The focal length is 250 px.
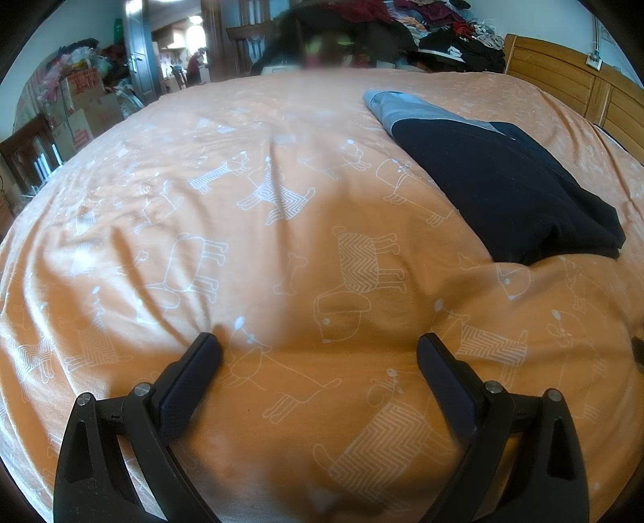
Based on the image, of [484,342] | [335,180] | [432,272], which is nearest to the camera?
[484,342]

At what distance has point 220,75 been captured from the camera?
4.578ft

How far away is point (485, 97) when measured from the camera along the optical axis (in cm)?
53.4

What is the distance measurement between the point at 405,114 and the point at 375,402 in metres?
0.318

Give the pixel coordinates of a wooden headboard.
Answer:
(563, 85)

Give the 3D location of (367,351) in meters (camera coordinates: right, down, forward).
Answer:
(0.019, 0.034, 0.096)

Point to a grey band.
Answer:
[407,110]

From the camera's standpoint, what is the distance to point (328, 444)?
0.072 metres

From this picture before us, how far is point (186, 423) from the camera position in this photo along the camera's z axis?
6.6 cm

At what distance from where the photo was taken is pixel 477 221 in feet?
0.453

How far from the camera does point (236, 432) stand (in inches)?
2.93

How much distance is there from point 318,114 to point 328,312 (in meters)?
0.321

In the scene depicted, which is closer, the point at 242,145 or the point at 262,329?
the point at 262,329

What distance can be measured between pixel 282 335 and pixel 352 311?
0.032 metres

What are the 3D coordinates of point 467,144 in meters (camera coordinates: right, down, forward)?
(0.147, -0.125, 0.197)

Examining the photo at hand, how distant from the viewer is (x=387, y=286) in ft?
0.372

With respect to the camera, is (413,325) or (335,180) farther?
(335,180)

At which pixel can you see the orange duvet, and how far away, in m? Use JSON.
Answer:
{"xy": [282, 249], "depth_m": 0.129}

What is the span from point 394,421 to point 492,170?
0.676 ft

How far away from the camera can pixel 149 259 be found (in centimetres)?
12.5
